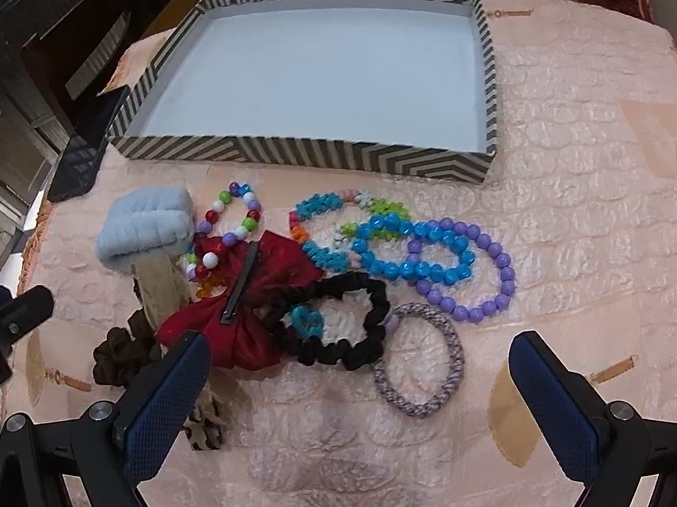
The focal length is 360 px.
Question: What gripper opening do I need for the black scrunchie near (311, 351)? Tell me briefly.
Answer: Around 64 mm across.

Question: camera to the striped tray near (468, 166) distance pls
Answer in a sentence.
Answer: I'd estimate 218 mm.

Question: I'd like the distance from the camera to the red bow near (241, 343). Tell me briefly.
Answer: Looks like 174 mm.

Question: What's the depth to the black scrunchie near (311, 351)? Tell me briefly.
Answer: Roughly 180 mm.

